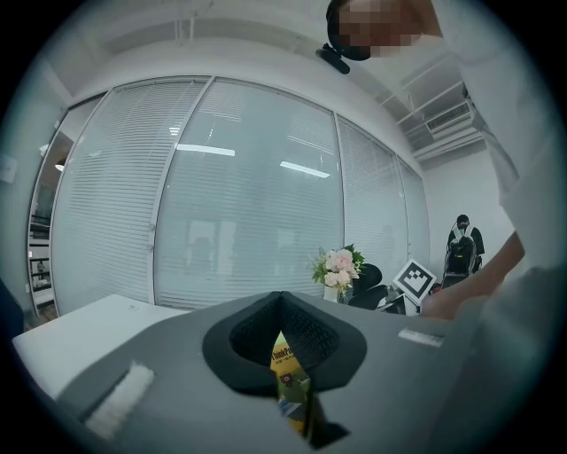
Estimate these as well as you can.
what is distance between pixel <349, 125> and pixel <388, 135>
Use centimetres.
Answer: ~91.0 centimetres
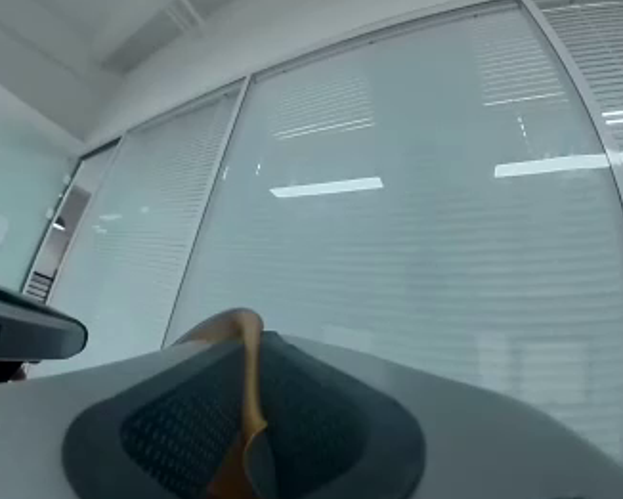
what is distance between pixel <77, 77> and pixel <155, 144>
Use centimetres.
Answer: ~168.0 centimetres
